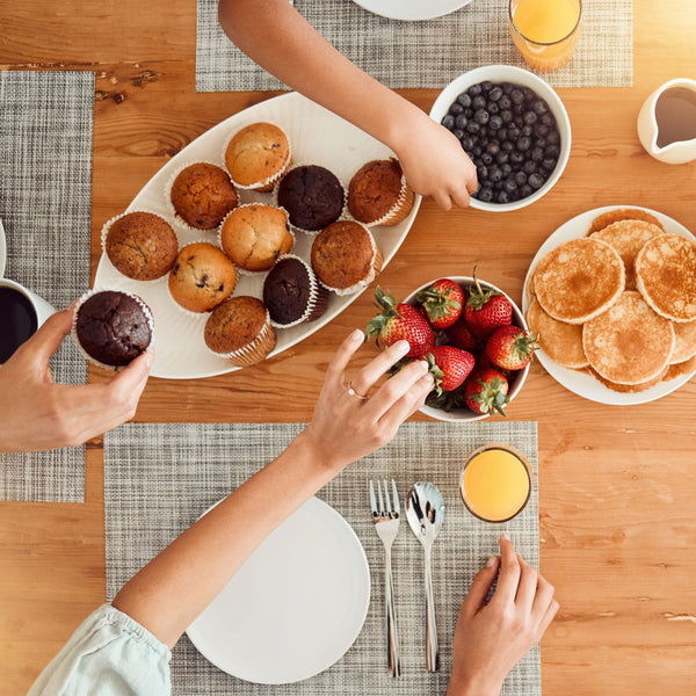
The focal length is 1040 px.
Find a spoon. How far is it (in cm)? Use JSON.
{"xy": [427, 533], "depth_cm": 107.8}
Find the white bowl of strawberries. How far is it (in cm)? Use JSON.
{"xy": [466, 346], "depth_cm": 102.5}
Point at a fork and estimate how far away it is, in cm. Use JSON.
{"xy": [386, 537], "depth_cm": 108.1}
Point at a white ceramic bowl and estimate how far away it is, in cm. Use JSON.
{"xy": [526, 82], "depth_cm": 104.6}
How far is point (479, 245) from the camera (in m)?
1.090
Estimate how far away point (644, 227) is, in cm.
105.4
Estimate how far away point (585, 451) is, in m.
1.082
